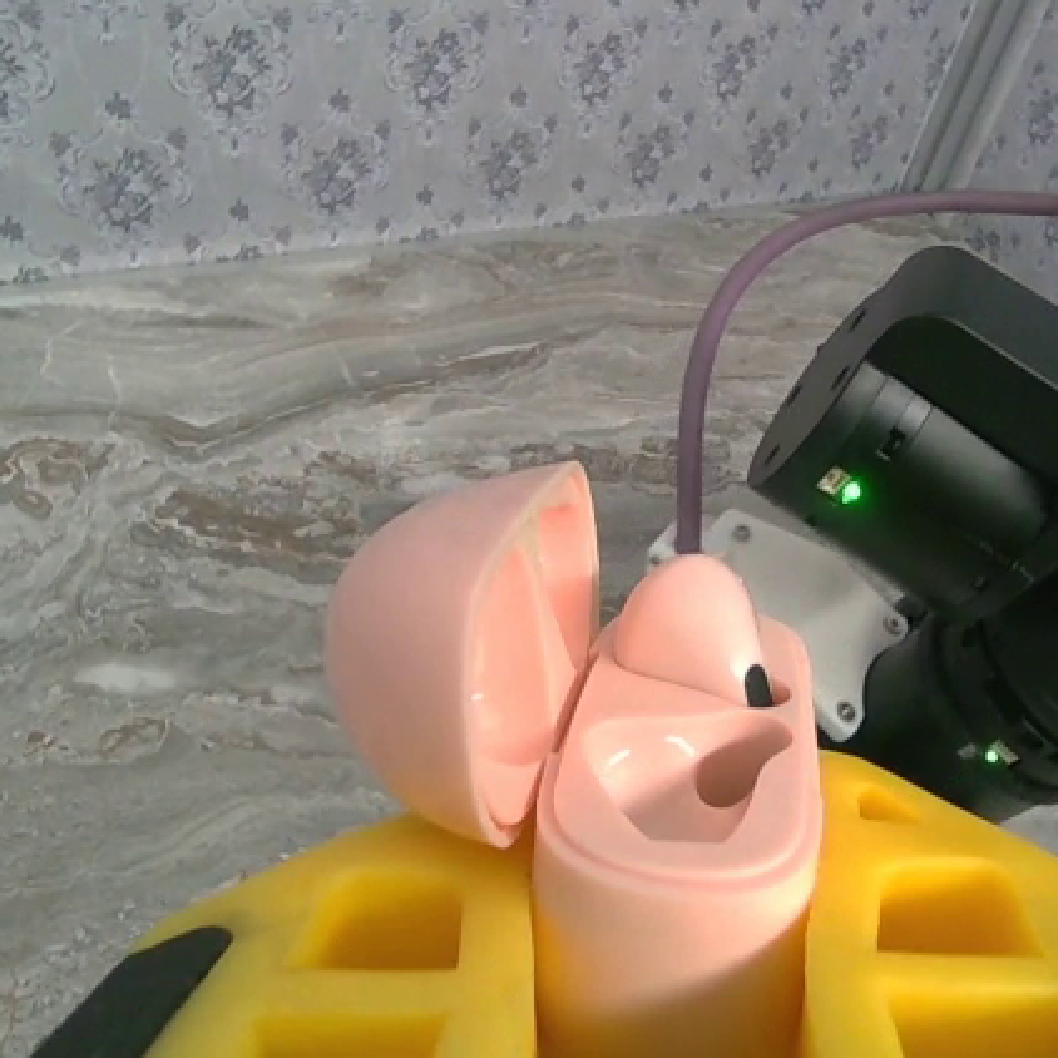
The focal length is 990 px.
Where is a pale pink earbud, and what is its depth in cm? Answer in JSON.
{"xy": [685, 630], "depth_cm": 7.5}
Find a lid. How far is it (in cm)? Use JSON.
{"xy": [465, 612], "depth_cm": 6.0}
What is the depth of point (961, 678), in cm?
22.3
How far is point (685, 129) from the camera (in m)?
0.703
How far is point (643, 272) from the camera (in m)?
0.645
